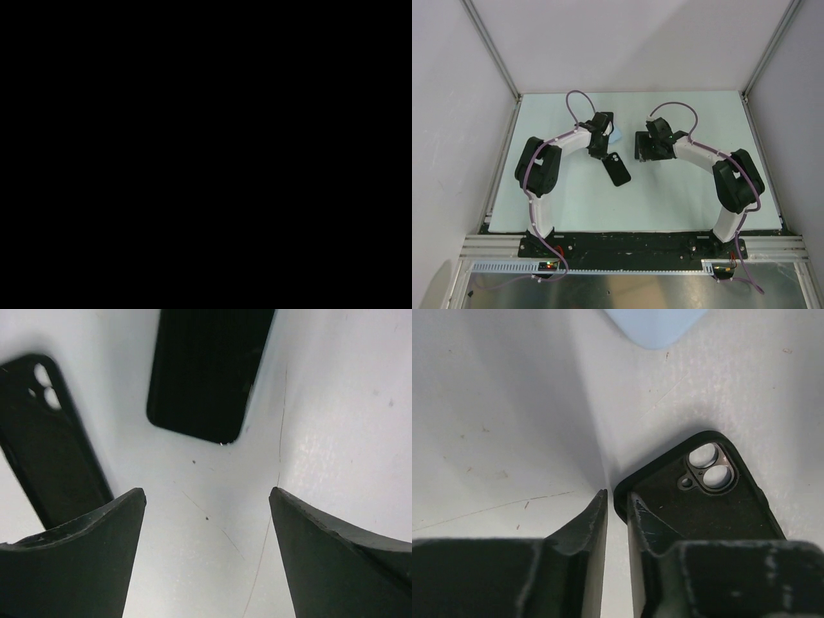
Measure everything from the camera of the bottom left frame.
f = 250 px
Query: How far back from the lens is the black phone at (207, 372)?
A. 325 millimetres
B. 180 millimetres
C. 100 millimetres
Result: B.
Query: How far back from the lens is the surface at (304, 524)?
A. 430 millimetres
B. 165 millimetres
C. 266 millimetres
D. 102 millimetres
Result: D.
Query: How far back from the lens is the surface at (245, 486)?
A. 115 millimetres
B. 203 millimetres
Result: B.
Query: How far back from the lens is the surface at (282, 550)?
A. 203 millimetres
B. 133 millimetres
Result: B.
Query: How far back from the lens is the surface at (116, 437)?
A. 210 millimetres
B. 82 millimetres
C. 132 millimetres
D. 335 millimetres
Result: A.
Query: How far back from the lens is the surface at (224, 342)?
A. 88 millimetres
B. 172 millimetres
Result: B.
